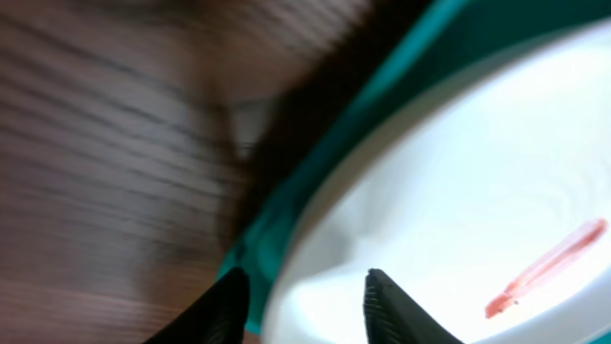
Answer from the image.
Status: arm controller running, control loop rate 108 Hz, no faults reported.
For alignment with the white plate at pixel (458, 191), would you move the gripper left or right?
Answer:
right
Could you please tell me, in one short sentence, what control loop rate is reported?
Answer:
The reported control loop rate is 108 Hz.
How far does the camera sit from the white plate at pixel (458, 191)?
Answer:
roughly 0.107 meters
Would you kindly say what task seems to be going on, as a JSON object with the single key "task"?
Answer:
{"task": "reaching for the rim of a white plate, apparently to pick it up or put it down"}
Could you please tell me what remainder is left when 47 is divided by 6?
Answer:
A remainder of 5
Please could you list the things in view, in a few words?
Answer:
White plate with a reddish mark, teal cloth or mat, dark wooden surface, black gripper fingers
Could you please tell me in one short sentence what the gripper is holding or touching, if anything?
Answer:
The gripper's fingers are open on either side of the white plate's rim, and it doesn't seem to be holding anything firmly yet.
